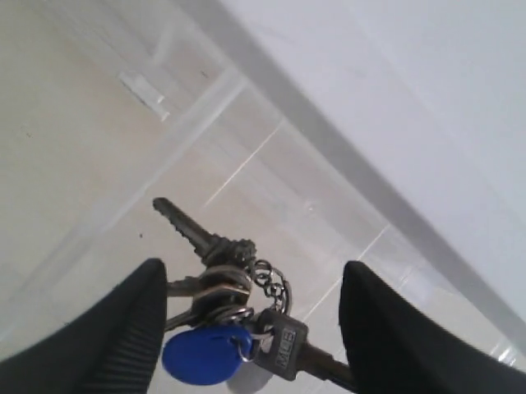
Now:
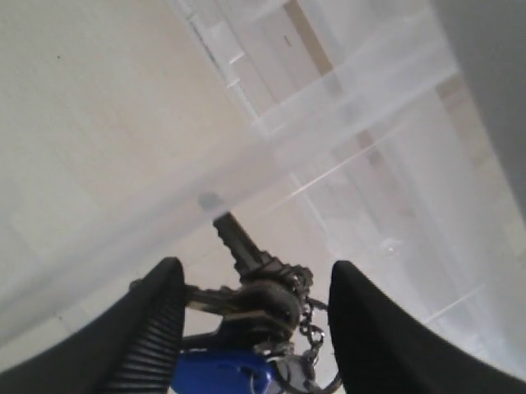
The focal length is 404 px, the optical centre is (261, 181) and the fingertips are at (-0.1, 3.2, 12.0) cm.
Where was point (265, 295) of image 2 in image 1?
[223, 270]
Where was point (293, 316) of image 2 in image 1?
[248, 282]
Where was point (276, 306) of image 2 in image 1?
[234, 277]
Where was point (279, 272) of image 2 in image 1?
[228, 248]
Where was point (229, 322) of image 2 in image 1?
[199, 299]
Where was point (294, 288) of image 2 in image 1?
[244, 258]
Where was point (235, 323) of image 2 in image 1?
[204, 299]
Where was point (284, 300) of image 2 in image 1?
[239, 271]
